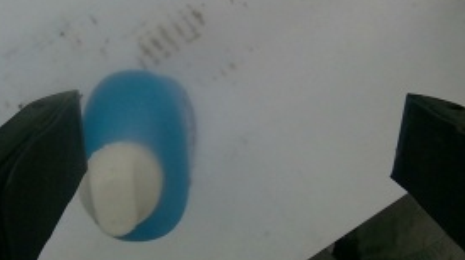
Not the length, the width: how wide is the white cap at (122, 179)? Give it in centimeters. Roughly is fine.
about 3 centimeters
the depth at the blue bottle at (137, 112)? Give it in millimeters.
about 168 millimeters
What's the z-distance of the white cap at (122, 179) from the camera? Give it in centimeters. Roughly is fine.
about 14 centimeters
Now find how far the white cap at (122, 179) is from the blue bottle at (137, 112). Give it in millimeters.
about 37 millimeters
